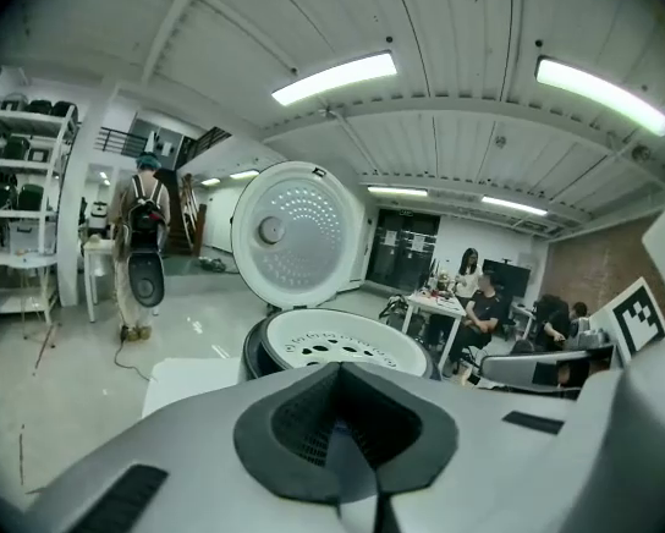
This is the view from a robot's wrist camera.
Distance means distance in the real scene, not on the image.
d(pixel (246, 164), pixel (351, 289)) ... 13 feet
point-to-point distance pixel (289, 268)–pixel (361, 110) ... 8 feet
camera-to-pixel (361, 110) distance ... 6 feet
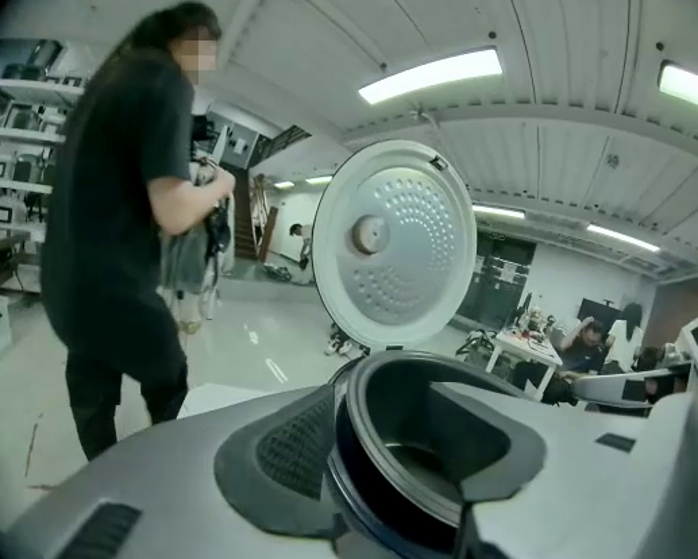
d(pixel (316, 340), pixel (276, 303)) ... 4 feet
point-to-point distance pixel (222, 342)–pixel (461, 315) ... 15 feet
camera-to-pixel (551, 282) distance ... 10 feet
